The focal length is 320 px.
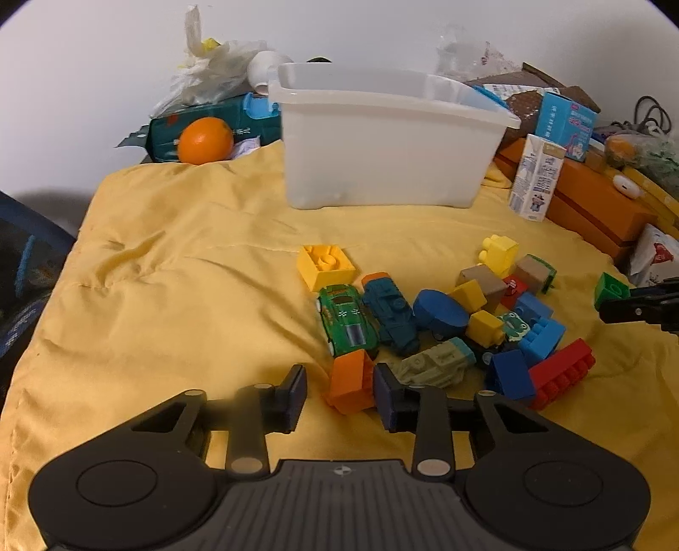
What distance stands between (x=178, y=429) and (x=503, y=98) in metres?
0.64

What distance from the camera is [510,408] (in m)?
0.08

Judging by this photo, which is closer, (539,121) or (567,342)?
(567,342)

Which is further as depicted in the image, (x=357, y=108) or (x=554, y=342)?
(x=357, y=108)

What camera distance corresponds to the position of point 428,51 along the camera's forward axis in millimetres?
564

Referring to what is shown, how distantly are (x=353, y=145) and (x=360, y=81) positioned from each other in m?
0.17

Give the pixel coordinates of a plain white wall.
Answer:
[106,64]

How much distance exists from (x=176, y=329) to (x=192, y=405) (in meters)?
0.12

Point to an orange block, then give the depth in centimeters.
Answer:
(350, 387), 15.2 centimeters

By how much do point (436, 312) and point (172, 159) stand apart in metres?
0.50

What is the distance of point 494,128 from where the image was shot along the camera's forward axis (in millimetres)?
278

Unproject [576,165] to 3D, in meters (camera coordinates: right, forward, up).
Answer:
(0.363, 0.349, 0.206)

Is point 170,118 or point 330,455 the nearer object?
point 330,455

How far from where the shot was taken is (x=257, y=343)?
181mm

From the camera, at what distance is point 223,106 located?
0.42 metres

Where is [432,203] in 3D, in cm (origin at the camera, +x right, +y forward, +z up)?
(11.3, 35.9, 11.7)

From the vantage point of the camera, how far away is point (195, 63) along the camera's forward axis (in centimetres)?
37.0

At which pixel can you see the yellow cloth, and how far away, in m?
(178, 263), 0.235 m

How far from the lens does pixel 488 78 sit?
1.584 feet

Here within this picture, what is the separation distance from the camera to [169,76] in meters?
0.47
